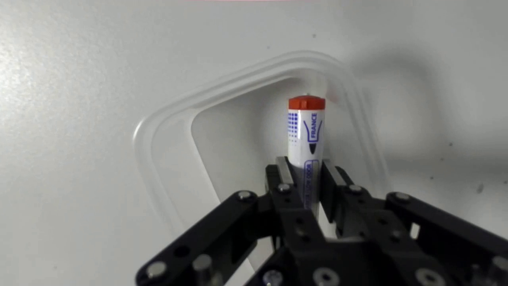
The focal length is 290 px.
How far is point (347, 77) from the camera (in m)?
0.18
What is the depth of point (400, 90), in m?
0.18
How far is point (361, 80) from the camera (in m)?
0.18
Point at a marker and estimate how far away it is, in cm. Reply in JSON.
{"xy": [306, 110], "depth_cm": 14.8}
